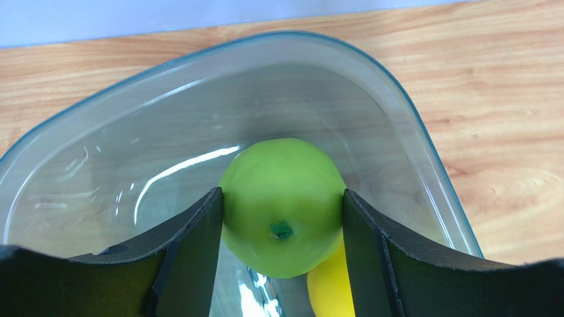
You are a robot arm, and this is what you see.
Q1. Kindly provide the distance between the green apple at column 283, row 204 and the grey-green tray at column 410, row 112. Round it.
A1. 9 centimeters

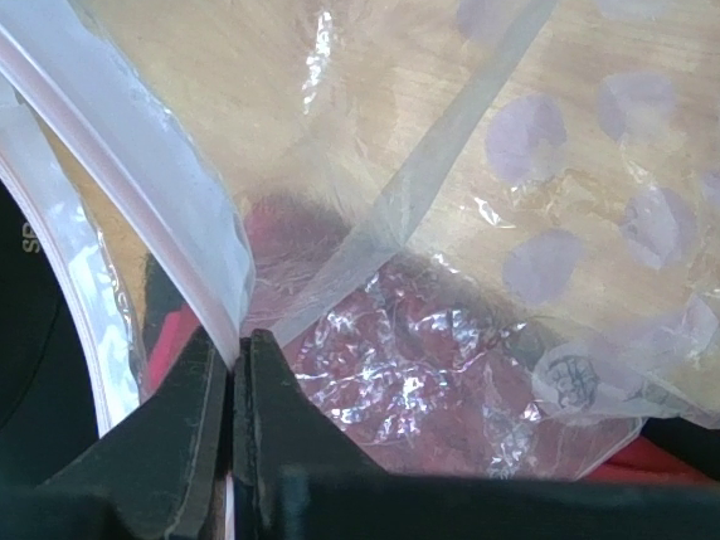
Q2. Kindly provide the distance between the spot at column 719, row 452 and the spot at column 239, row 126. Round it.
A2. 23 centimeters

